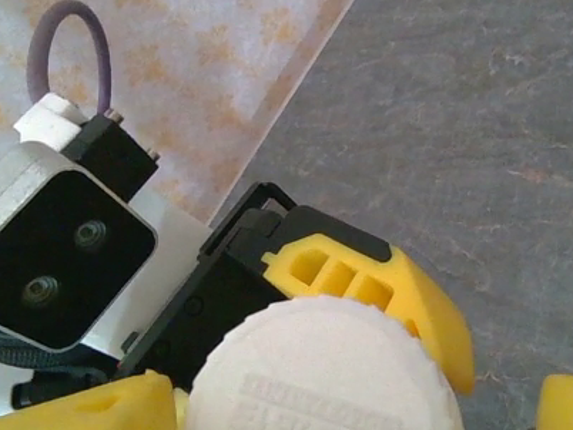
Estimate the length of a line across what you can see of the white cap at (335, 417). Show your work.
Physical span ≈ 4.0 cm
Endpoints: (187, 417), (459, 417)
Span in pixels = 459 − 187 = 272 px
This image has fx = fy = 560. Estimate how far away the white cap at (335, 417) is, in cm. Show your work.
Distance from the camera = focal length × physical span / span in pixels = 560 × 4.0 / 272 = 8.2 cm
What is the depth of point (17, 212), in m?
0.128
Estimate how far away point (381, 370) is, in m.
0.081
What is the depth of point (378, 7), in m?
0.694
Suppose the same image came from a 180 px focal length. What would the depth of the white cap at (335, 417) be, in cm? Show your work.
Distance from the camera = focal length × physical span / span in pixels = 180 × 4.0 / 272 = 2.6 cm
